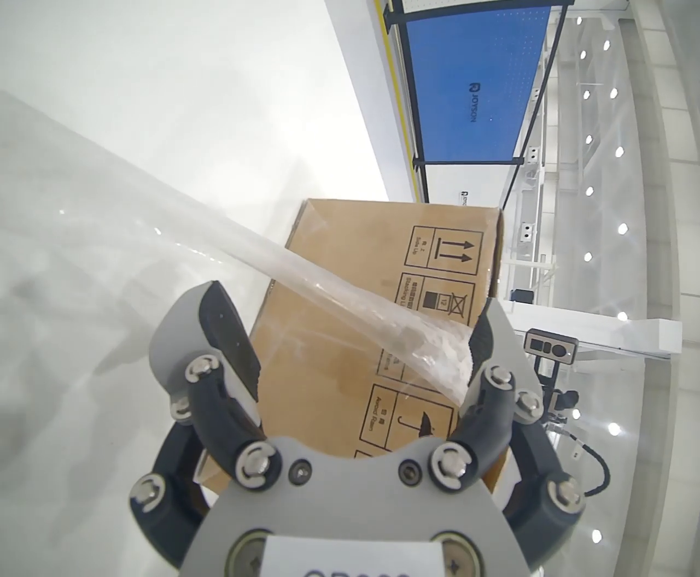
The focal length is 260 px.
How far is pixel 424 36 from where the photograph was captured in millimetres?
1784

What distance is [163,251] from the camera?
5.39 inches

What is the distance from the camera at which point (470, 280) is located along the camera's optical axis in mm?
168

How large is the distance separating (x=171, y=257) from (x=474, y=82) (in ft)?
8.906

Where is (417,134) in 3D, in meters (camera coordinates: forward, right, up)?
(2.671, 0.637, 1.610)

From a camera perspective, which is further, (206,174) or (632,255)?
(632,255)

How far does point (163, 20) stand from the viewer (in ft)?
0.364

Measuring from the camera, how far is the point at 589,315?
654.2 cm

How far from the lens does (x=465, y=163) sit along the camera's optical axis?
288.4 cm

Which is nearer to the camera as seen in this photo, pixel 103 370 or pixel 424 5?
pixel 103 370

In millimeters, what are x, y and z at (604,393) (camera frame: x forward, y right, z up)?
(6986, 7093, -3000)

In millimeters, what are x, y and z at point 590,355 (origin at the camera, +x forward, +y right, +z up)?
(7612, 7185, -2066)

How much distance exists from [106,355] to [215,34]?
18.1 centimetres

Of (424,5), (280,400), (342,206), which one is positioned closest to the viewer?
(280,400)

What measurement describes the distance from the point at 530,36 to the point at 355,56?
4.053 ft

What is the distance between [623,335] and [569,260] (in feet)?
8.296

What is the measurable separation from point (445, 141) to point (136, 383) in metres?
3.166

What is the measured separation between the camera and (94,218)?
107 mm

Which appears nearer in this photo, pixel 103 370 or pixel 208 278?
pixel 103 370

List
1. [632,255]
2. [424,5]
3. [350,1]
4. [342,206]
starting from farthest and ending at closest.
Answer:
[632,255] > [424,5] > [350,1] > [342,206]

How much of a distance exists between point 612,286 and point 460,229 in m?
9.964

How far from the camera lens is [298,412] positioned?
0.555 feet

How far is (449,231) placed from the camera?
0.595 ft
